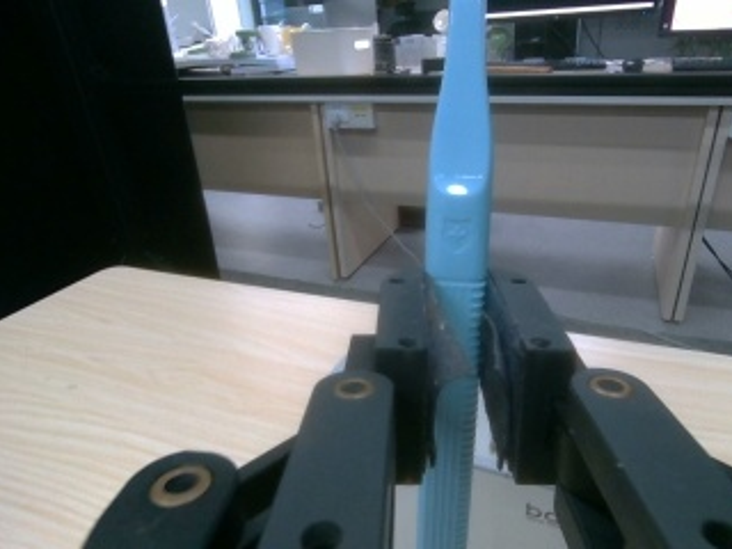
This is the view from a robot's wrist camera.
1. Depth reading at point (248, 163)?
1.88 meters.
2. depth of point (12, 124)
1.26 meters.
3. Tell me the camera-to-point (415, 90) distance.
1.08 meters.
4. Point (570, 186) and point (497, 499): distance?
1.46 meters.
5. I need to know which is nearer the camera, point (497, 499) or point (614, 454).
Point (614, 454).
